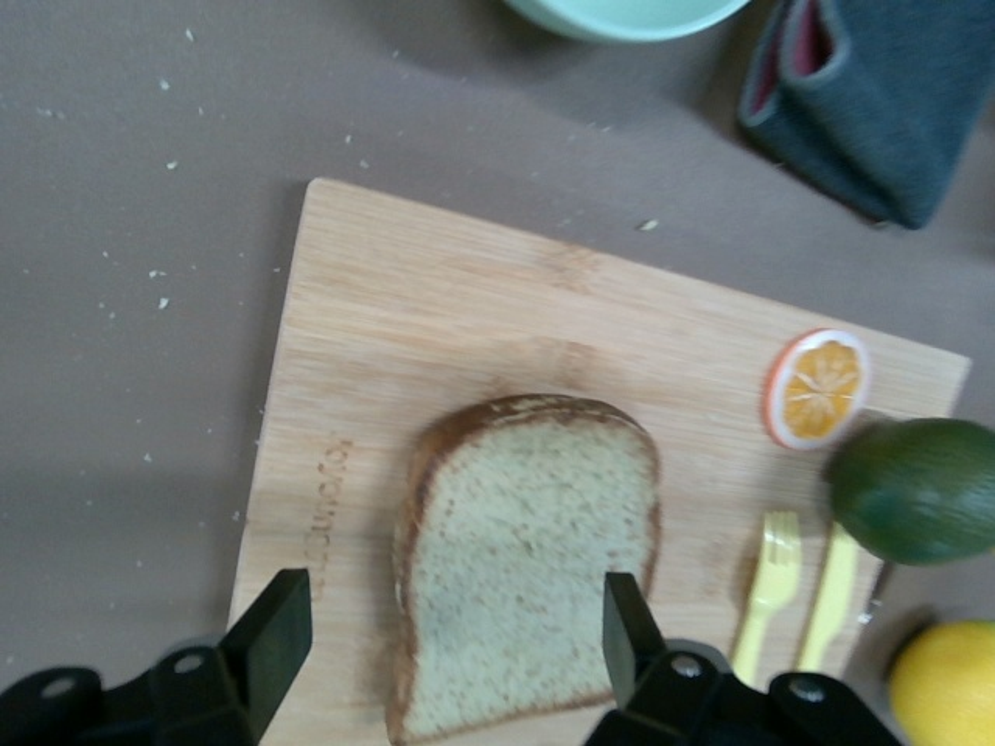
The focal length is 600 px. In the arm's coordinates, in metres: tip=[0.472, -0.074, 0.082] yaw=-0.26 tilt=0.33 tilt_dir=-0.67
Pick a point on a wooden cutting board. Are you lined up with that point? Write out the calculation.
Wooden cutting board: at (451, 296)
Going straight down, the gripper lands at: (422, 504)
Offset right in the image ≈ 0.017 m
Offset up in the image ≈ 0.073 m
Image right, in the arm's axes = (cos(yaw), sin(yaw)) = (cos(-0.26), sin(-0.26)) = (0.966, -0.257)
Image up, in the arm's axes = (-sin(yaw), cos(yaw)) = (0.257, 0.966)
Move = offset right · image right + offset up · image up = 0.017 · (0.966, -0.257) + 0.073 · (0.257, 0.966) = (0.035, 0.066) m
Goal = tip + move = (0.472, -0.074) + (0.035, 0.066) = (0.507, -0.008) m
Length of the move = √(0.035² + 0.066²) = 0.075 m
Lined up (within 0.02 m)? 0.075 ≥ 0.02, so no
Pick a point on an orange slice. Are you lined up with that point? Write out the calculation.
Orange slice: at (816, 387)
Going straight down, the gripper lands at: (422, 504)
Offset right in the image ≈ 0.185 m
Offset up in the image ≈ 0.025 m
Image right, in the arm's axes = (cos(yaw), sin(yaw)) = (cos(-0.26), sin(-0.26)) = (0.966, -0.257)
Image up, in the arm's axes = (-sin(yaw), cos(yaw)) = (0.257, 0.966)
Move = offset right · image right + offset up · image up = 0.185 · (0.966, -0.257) + 0.025 · (0.257, 0.966) = (0.185, -0.023) m
Goal = tip + move = (0.472, -0.074) + (0.185, -0.023) = (0.657, -0.097) m
Length of the move = √(0.185² + (-0.023)²) = 0.186 m
Lined up (within 0.02 m)? 0.186 ≥ 0.02, so no
